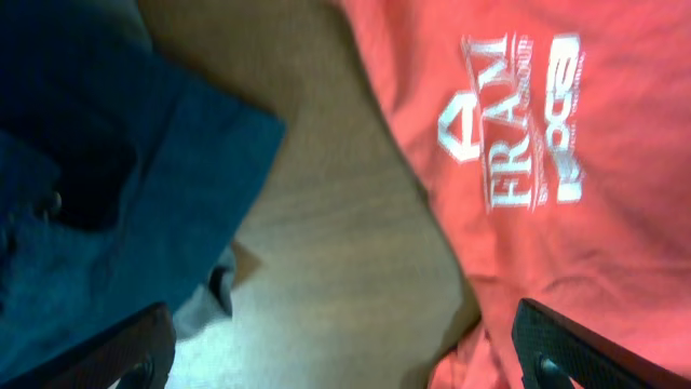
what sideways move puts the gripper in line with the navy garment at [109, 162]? left by 11.4 cm
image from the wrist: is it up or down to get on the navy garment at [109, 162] up
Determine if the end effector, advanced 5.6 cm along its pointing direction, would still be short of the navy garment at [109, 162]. yes
